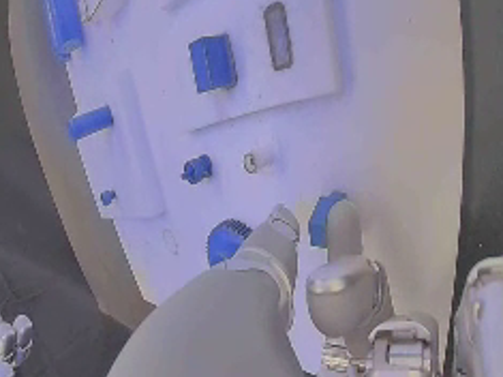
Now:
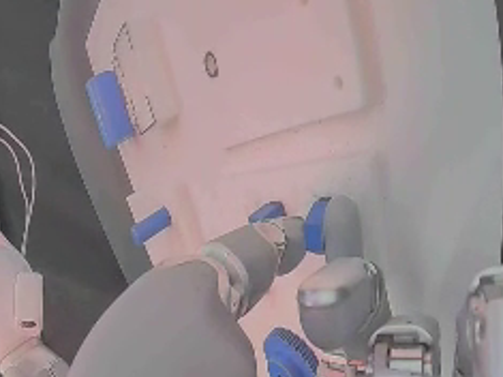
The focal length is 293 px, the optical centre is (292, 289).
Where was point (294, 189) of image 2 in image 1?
[238, 17]
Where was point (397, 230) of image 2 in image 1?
[345, 33]
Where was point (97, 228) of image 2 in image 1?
[44, 196]
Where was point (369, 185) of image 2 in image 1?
out of view
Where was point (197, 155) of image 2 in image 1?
[144, 31]
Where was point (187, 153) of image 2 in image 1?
[133, 34]
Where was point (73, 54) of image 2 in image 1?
out of view
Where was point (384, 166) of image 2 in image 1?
out of view
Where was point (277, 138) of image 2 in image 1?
out of view
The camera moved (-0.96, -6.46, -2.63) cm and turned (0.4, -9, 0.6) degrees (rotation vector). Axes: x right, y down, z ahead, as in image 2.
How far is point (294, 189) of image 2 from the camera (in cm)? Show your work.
Match in image 1: (238, 17)
Lens distortion: too large to triangulate
Depth by eye ≈ 14.9 cm
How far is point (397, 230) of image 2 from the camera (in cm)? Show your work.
Match in image 1: (345, 33)
Lens distortion: too large to triangulate
Depth by eye ≈ 12.7 cm
